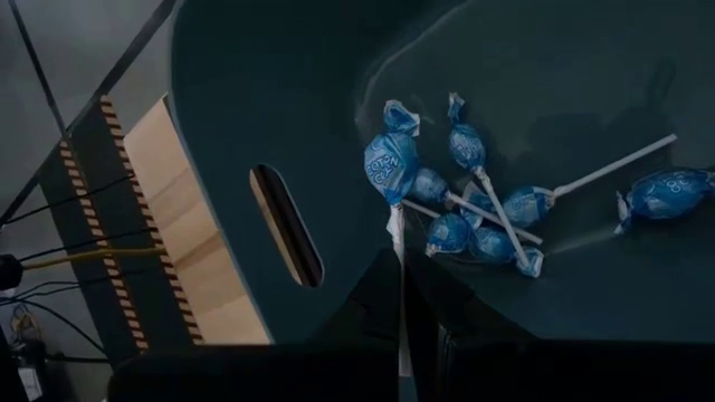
the crinkled blue wrapper located at x=527, y=206 physical width - 23 mm
viewer distance to the blue candy located at x=668, y=191 - 152 mm
